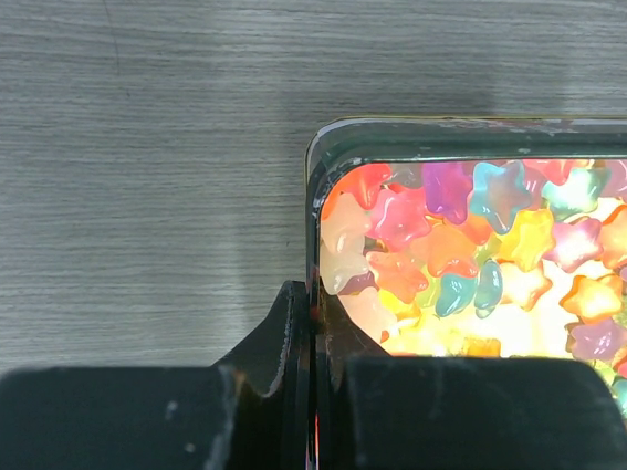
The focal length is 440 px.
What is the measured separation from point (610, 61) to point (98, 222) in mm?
292

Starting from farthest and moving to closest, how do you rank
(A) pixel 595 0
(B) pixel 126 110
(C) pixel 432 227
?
(A) pixel 595 0, (B) pixel 126 110, (C) pixel 432 227

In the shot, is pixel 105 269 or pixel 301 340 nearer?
pixel 301 340

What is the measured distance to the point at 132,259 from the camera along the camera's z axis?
22.7cm

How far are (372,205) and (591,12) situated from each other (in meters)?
0.20

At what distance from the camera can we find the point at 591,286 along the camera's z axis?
16.2cm

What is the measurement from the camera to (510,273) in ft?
0.52

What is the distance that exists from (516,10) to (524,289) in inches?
6.15

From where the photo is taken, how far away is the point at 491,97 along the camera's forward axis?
0.23 meters

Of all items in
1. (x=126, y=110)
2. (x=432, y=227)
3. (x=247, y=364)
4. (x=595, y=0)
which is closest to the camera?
(x=247, y=364)

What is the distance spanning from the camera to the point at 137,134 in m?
0.21

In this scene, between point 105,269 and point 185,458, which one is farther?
point 105,269

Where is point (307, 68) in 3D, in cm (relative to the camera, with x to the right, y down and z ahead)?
(-0.3, -8.4, 21.9)

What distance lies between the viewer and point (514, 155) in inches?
4.94

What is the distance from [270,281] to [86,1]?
160 millimetres

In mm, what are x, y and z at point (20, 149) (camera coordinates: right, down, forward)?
(-140, -41, 208)

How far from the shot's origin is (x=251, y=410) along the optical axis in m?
0.04

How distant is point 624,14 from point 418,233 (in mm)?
201

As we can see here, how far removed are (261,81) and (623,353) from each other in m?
0.20

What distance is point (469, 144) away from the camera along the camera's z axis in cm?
12.5

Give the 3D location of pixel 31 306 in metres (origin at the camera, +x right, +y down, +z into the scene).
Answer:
(-0.146, 0.037, 0.225)

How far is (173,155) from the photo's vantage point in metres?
0.22
